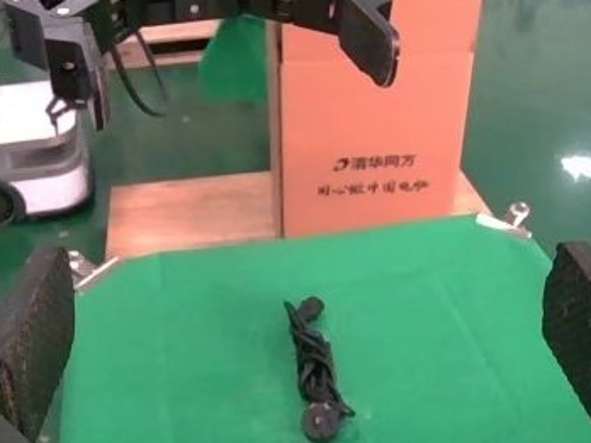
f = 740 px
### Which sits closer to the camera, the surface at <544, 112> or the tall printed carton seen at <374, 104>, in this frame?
Should be the tall printed carton seen at <374, 104>.

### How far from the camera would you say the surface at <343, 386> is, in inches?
Somewhere near 30.6 inches.

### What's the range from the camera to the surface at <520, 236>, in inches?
39.4 inches, roughly.

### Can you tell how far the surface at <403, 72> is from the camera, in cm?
Estimated at 157.4 centimeters.

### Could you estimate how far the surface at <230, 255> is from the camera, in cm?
It's 98.1 centimeters away.

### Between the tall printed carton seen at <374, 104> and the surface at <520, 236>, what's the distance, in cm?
Somewhere around 68.3 centimeters.

